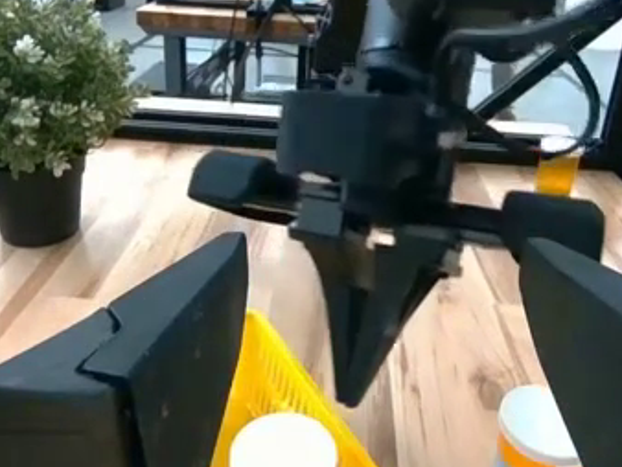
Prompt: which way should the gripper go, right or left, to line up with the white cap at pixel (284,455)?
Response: left

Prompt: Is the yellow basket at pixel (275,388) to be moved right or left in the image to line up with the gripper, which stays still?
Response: right

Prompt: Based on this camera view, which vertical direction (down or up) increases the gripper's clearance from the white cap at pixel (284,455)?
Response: up

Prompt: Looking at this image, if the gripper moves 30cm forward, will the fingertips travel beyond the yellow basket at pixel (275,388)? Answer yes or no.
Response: Yes

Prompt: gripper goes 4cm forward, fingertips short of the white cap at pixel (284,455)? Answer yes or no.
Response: Yes

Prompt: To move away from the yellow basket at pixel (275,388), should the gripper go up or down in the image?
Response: up

